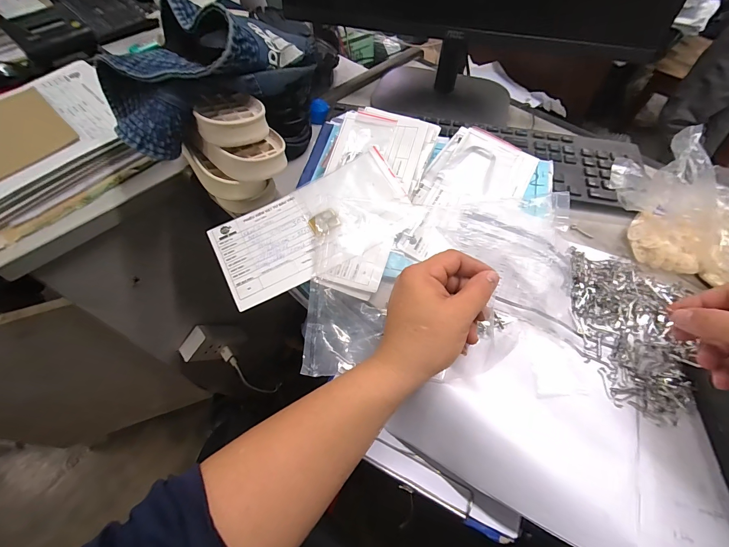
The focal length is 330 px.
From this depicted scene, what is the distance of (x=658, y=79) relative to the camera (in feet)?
3.91

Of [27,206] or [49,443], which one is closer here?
[27,206]

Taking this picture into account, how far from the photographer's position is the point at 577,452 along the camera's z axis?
27.1 centimetres

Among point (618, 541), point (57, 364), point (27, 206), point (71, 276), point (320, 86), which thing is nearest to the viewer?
point (618, 541)

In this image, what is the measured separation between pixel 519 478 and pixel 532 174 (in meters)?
0.33

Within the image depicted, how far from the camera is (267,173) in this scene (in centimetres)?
37.8

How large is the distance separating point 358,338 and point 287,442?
122 millimetres

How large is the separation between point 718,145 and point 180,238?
5.566 ft

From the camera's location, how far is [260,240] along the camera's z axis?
366 mm

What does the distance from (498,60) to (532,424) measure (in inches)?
45.60

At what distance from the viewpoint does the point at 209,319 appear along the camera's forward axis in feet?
2.21

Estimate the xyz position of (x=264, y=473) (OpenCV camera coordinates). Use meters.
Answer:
(-0.067, 0.134, 0.224)

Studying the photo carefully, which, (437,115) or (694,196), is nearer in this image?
(694,196)

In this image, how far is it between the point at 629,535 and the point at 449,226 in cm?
29.0

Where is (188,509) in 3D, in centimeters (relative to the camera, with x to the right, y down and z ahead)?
(-10.6, 14.1, 20.0)

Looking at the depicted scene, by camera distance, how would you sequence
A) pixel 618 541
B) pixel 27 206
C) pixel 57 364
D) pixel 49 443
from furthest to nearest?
pixel 49 443, pixel 57 364, pixel 27 206, pixel 618 541

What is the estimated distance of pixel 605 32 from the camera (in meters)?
0.43

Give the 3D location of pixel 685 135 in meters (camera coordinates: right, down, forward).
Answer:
(0.299, -0.129, 0.312)

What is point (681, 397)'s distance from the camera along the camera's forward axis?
29.4 centimetres

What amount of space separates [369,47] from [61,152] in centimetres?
115.0

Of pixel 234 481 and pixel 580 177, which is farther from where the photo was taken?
pixel 580 177

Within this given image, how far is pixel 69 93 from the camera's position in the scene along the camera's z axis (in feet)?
1.53

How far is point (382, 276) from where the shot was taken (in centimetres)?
34.7
